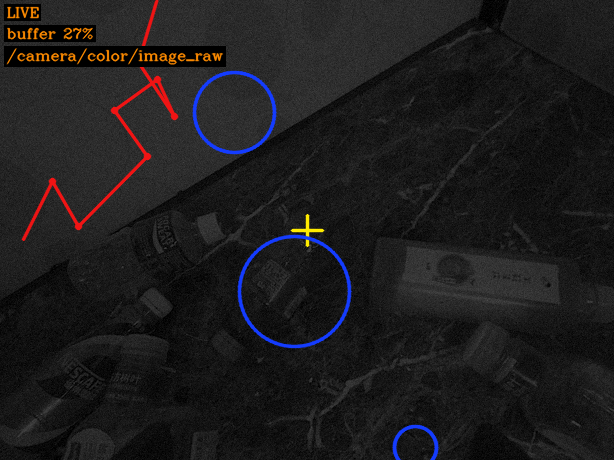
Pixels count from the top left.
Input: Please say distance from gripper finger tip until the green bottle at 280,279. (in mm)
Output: 195 millimetres
